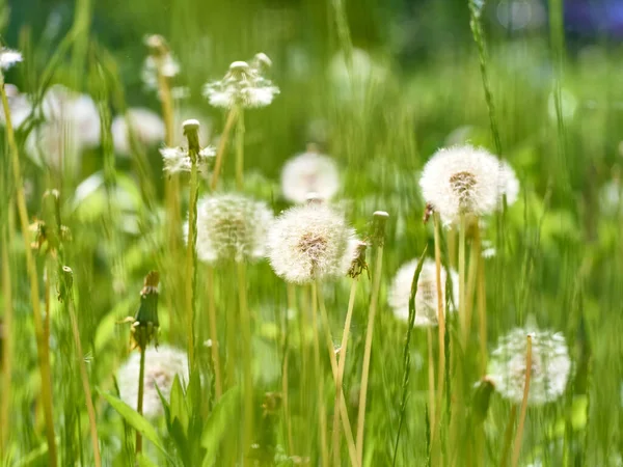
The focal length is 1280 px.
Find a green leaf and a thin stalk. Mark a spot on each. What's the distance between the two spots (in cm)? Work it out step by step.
Green leaf: at (135, 420), depth ≈ 64.9 cm
Thin stalk: at (441, 337), depth ≈ 66.8 cm
Offset in the image plane ≈ 16.2 cm
Depth offset = 66.8 - 64.9 = 1.9 cm
Straight-line distance = sqrt(offset in the image plane^2 + depth offset^2) = sqrt(16.2^2 + 1.9^2) = 16.3 cm
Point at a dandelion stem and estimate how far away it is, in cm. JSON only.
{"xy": [369, 353], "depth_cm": 62.4}
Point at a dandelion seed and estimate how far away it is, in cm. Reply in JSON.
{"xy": [310, 244], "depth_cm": 66.0}
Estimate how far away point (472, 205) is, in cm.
68.4
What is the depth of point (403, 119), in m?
0.764
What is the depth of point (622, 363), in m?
0.763
